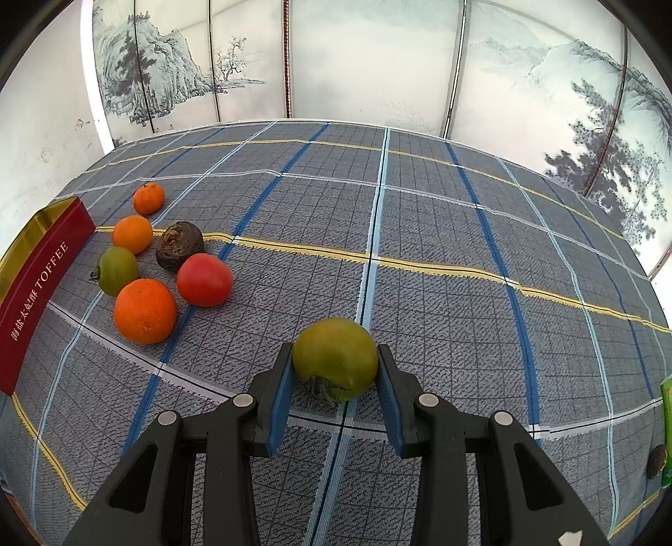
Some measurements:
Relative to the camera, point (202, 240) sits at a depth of seventeen centimetres.
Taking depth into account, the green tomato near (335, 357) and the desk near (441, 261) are twelve centimetres apart.
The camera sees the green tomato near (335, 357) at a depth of ten centimetres.
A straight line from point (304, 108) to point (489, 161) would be sixty centimetres long.
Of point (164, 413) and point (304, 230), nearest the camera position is point (164, 413).
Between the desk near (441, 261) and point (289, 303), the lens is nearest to point (289, 303).
